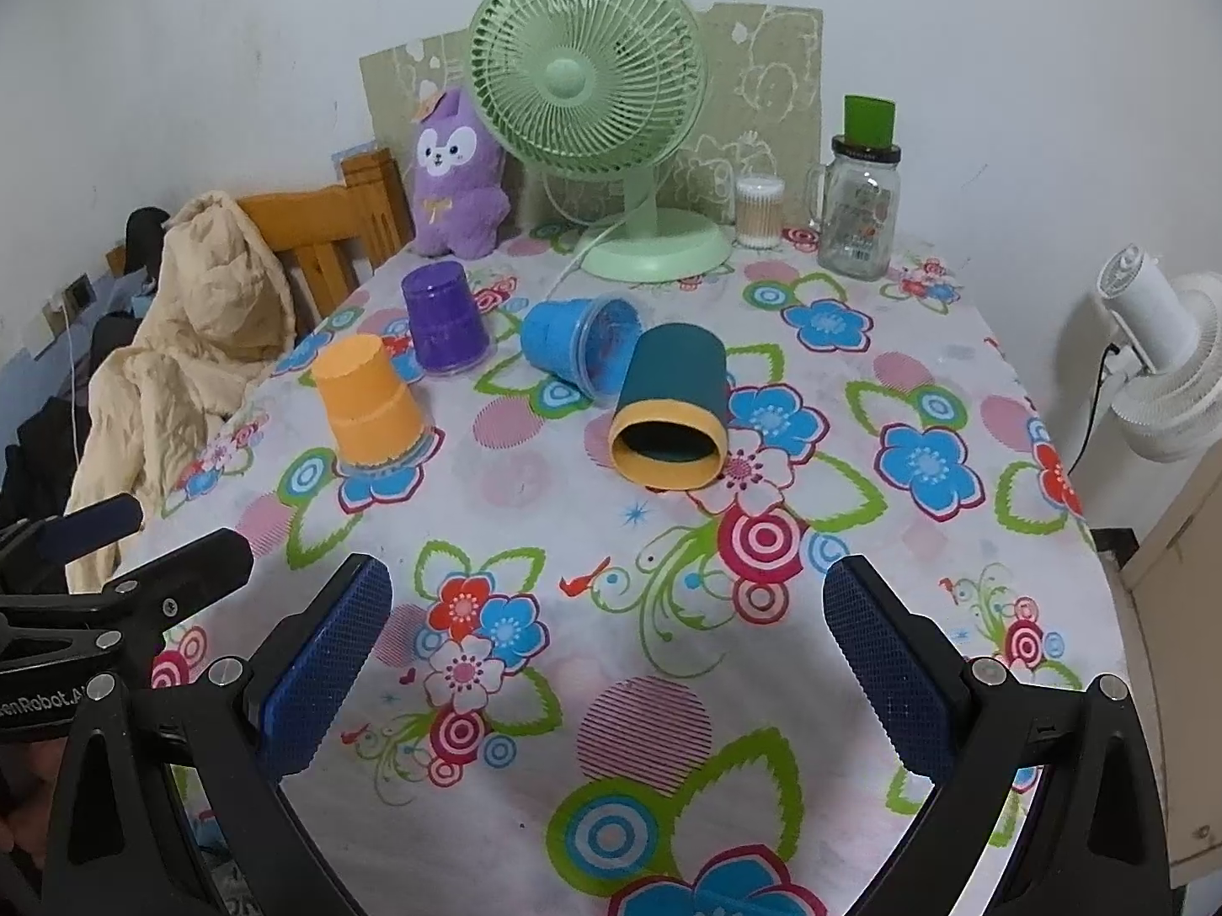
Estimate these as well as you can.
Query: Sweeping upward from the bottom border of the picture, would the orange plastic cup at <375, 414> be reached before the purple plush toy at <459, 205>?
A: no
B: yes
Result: B
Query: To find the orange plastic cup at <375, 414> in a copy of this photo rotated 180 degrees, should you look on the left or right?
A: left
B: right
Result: B
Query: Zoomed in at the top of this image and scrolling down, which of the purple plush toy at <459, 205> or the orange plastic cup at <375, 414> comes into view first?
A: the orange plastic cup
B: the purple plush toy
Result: B
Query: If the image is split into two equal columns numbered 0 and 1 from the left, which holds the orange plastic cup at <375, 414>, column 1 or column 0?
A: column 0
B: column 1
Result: A
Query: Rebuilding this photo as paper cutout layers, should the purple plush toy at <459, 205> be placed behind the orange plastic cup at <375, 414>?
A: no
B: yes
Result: B
